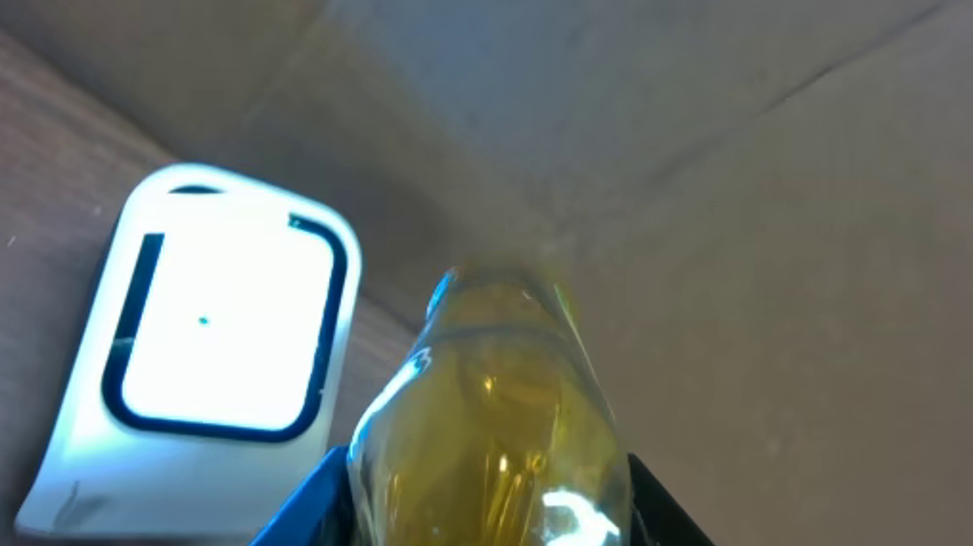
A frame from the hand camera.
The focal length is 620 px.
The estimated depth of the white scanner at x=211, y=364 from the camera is 208 millimeters.
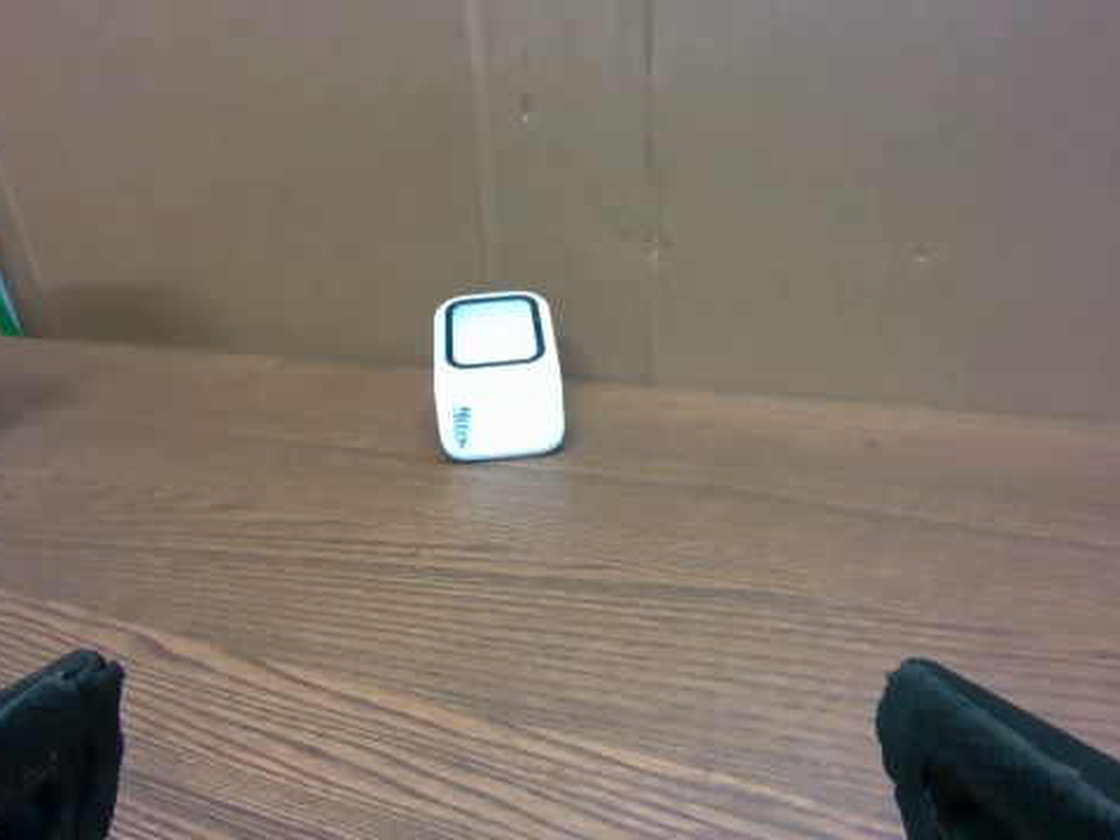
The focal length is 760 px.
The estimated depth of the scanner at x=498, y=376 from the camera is 528 millimeters.
